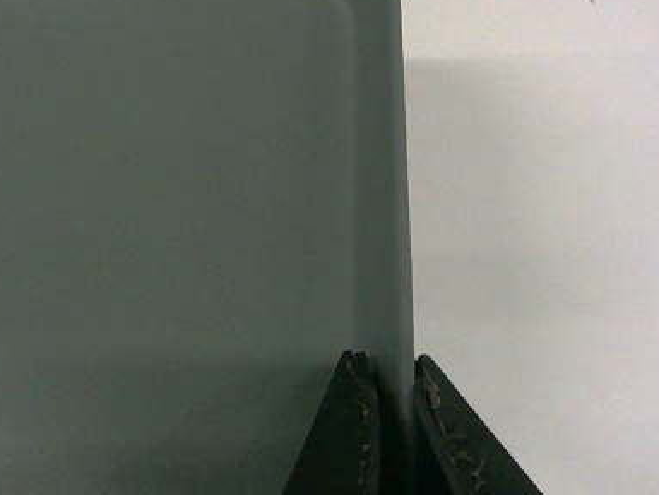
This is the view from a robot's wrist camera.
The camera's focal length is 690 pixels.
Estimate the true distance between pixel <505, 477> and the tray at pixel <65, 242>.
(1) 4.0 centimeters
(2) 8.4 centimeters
2
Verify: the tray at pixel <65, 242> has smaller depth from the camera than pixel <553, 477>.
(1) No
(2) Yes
2
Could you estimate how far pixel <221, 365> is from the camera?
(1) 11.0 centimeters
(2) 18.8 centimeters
1
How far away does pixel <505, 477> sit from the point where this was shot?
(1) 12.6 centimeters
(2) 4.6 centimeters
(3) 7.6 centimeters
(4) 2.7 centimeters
3
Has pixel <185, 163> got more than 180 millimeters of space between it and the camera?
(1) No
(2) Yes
1
